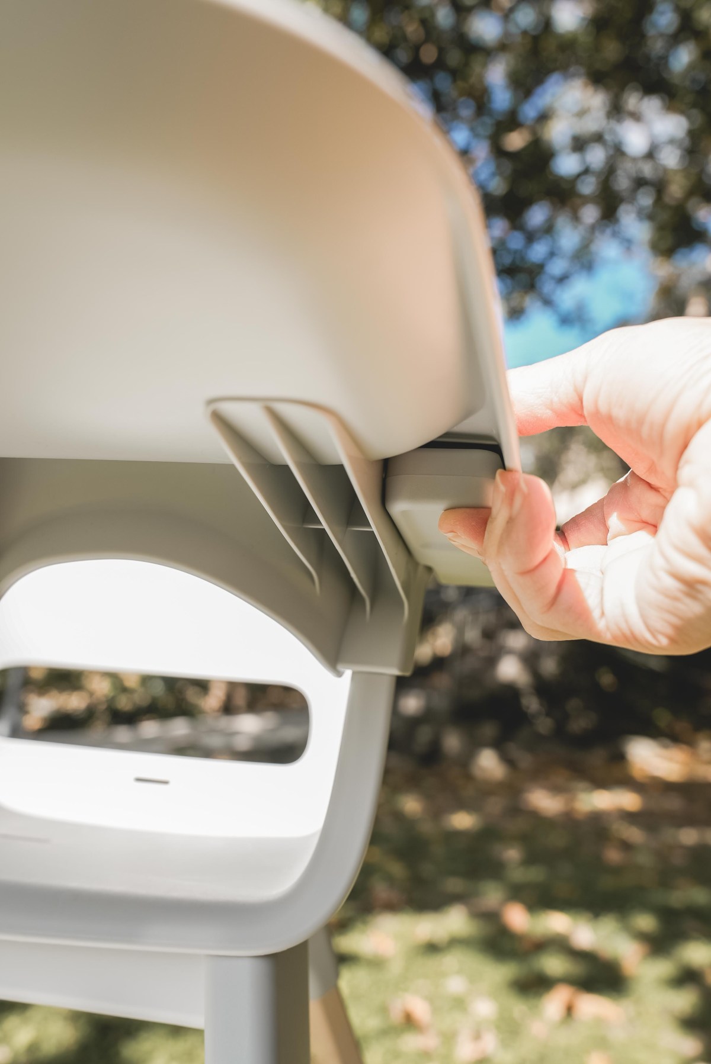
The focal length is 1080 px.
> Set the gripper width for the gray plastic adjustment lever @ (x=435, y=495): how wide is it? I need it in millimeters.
46 mm
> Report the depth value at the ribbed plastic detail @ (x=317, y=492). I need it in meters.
0.367 m
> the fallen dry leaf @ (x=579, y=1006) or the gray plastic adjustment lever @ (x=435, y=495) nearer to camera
the gray plastic adjustment lever
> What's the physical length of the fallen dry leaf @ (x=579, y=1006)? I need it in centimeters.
7.6 cm
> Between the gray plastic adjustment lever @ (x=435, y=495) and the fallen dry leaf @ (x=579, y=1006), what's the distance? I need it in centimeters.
79.8 cm
